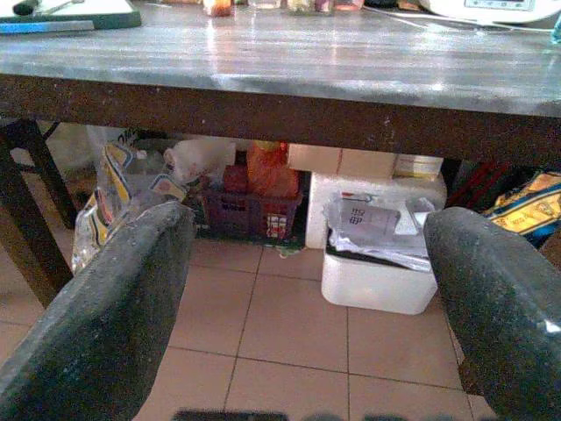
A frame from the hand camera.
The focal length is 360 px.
### Length of the straight line joining pixel (472, 198) and pixel (118, 36), in millimetres?
1092 millimeters

### Pixel (482, 110) or pixel (455, 42), farther from camera?
pixel (455, 42)

### Quick one: pixel (508, 157) or pixel (118, 36), which is farther out from the camera?
pixel (118, 36)

### Pixel (96, 274) and pixel (508, 157): distance, in millimetres?
500 millimeters

### Range to pixel (436, 19), in millimetres?
703 millimeters

### How far is pixel (472, 198) from me, looking through this camera, in millimetres?
1153 millimeters

### Please report the distance between the lens and pixel (96, 274). (Unit: millimetres)
65 millimeters

### What is the true 3D distance from pixel (455, 42) to pixel (436, 19), in millimetres?
192 millimeters

